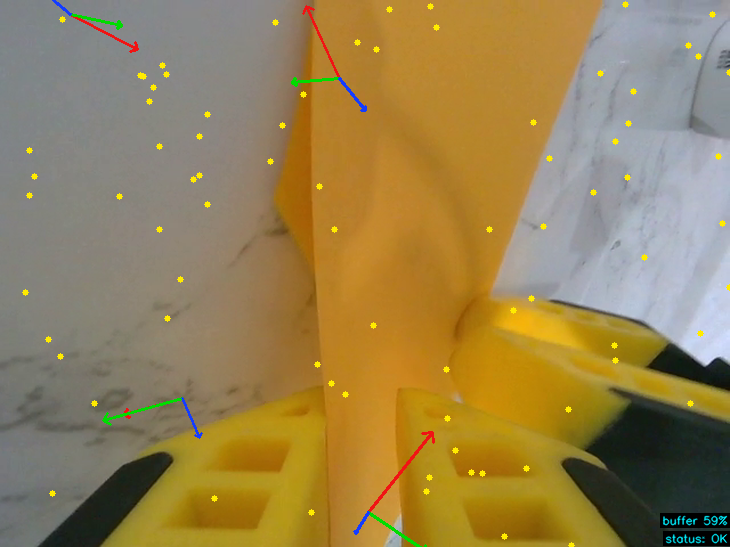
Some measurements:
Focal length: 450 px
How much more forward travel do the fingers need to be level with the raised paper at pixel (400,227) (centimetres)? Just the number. 3.1
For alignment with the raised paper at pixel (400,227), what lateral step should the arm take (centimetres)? right: 0.7
